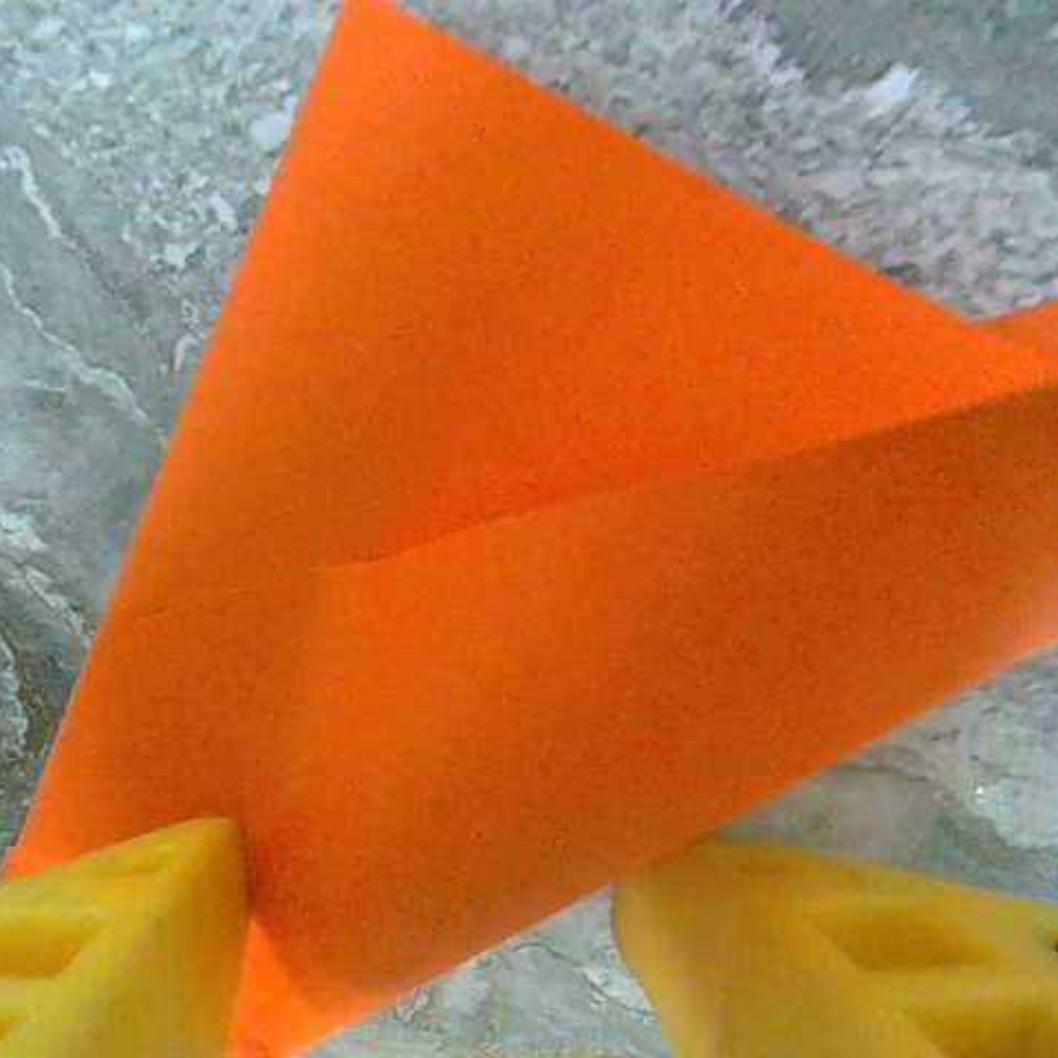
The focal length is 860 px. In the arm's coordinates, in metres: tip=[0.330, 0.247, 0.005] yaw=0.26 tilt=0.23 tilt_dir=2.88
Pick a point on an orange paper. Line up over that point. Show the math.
Orange paper: at (585, 505)
Going straight down, the gripper lands at: (462, 856)
Offset right in the image: about 0.012 m
Offset up in the image: about 0.042 m
Image right, in the arm's axes = (cos(yaw), sin(yaw)) = (cos(0.26), sin(0.26)) = (0.966, 0.257)
Image up, in the arm's axes = (-sin(yaw), cos(yaw)) = (-0.257, 0.966)
Move = offset right * image right + offset up * image up = 0.012 * (0.966, 0.257) + 0.042 * (-0.257, 0.966) = (0.001, 0.044) m
New position = tip + move = (0.330, 0.247) + (0.001, 0.044) = (0.331, 0.291) m
Length of the move = sqrt(0.001^2 + 0.044^2) = 0.044 m
Lined up before moving (within 0.02 m)? 0.044 >= 0.02, so no
